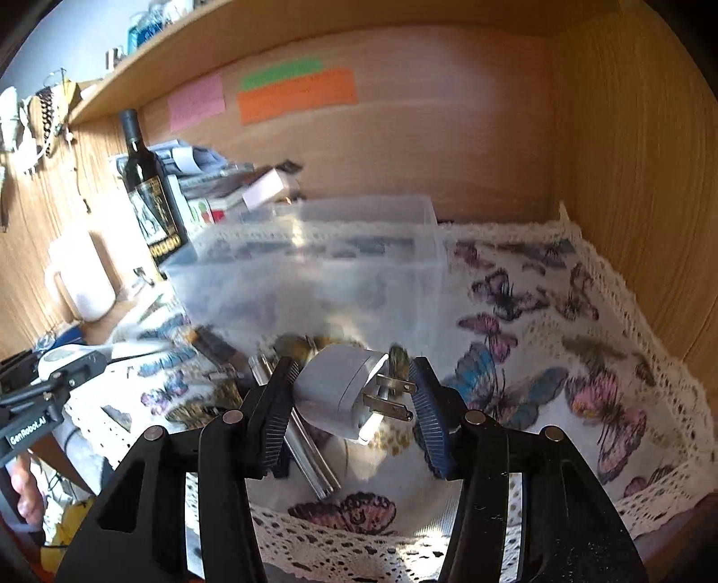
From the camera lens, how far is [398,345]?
0.696 ft

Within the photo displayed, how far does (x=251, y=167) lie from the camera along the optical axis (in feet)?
1.432

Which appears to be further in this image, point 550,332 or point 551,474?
point 550,332

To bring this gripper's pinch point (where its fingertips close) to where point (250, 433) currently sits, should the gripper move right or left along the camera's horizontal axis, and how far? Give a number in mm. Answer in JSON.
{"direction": "left", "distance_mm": 31}

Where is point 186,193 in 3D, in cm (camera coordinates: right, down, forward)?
(-25.9, -16.3, 35.4)

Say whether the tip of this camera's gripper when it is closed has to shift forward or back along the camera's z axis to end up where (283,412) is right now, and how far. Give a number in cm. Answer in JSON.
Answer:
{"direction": "back", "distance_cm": 3.6}

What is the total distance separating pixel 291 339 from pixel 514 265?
25.7cm

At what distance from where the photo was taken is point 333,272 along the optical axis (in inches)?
7.54

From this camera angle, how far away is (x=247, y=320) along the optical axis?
0.837 feet

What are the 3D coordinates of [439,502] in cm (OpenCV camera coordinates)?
(4.5, 10.6, 10.9)

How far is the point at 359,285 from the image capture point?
0.194m

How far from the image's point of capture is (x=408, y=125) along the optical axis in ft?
1.157

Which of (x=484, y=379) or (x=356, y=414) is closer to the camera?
(x=356, y=414)

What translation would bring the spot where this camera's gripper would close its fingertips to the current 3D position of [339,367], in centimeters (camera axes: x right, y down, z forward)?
(-0.7, -0.8, -1.7)

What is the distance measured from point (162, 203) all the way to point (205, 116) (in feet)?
0.691

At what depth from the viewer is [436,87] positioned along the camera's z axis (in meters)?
0.304

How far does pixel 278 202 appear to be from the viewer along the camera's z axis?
40.9cm

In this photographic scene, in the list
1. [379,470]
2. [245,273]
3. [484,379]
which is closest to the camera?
[379,470]

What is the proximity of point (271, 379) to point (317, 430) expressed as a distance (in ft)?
0.272

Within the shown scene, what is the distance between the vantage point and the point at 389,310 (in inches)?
7.98

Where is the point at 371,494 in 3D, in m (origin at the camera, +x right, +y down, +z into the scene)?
(0.010, 0.107, 0.122)

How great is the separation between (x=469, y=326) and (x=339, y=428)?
0.512 ft

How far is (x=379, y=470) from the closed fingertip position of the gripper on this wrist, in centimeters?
6.4

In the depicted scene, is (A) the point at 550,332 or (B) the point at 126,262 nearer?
(A) the point at 550,332

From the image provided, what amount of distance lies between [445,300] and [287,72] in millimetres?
415

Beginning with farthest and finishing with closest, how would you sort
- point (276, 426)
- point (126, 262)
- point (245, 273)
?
point (126, 262) → point (245, 273) → point (276, 426)

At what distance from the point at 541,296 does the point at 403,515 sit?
0.235 meters
